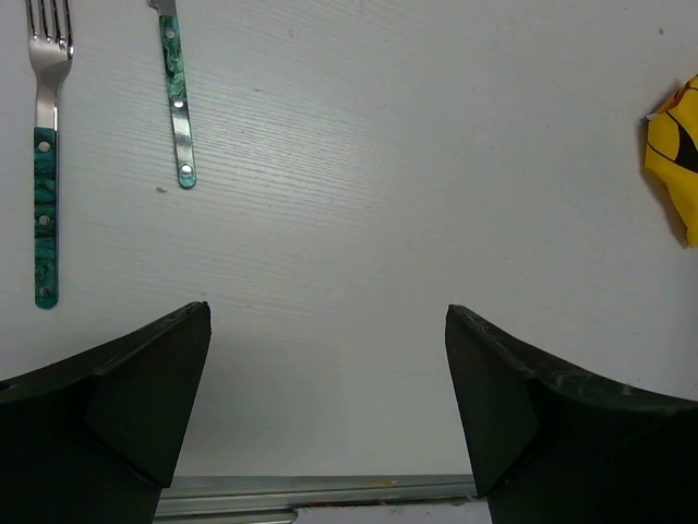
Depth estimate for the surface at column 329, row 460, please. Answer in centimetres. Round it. 36cm
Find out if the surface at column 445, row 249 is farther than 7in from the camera yes
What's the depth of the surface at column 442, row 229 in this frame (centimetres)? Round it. 38cm
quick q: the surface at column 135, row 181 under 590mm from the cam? yes
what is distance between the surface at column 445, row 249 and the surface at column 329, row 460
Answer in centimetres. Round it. 21cm
